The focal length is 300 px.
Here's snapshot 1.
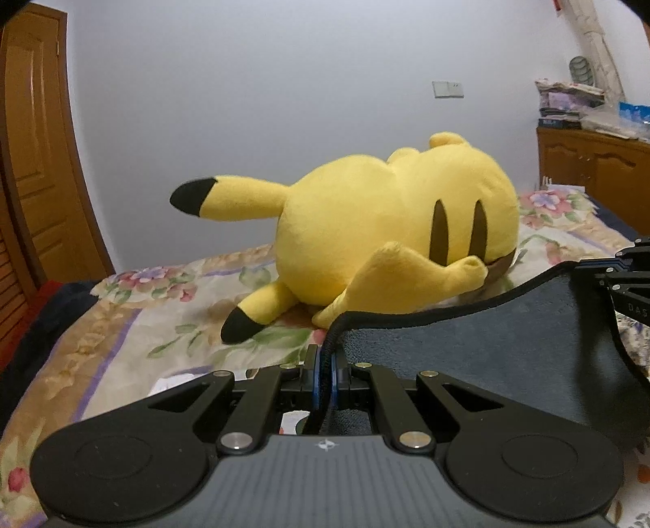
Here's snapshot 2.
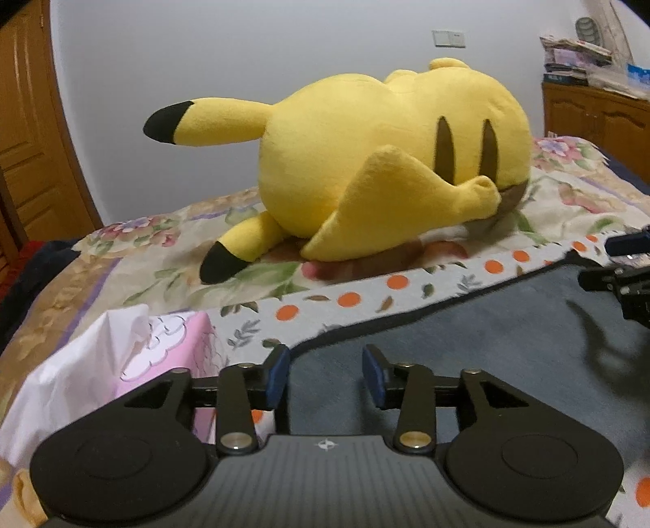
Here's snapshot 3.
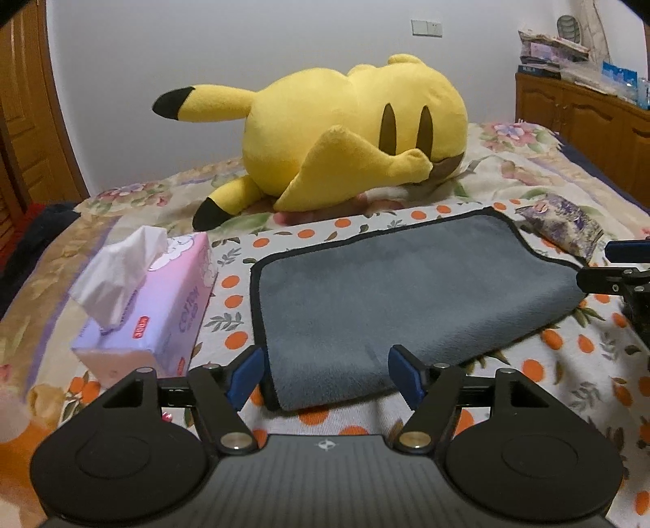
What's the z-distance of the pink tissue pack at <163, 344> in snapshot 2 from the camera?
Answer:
Around 17.1 cm
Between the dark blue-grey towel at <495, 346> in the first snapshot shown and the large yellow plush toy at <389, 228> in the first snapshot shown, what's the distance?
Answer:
Around 20.9 cm
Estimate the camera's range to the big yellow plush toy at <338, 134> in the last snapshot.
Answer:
Around 32.8 cm
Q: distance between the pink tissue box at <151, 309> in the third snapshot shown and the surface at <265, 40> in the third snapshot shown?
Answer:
Around 144.2 cm
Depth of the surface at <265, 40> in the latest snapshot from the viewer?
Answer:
Around 105.7 cm
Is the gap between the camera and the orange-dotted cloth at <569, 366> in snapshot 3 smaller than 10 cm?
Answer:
No
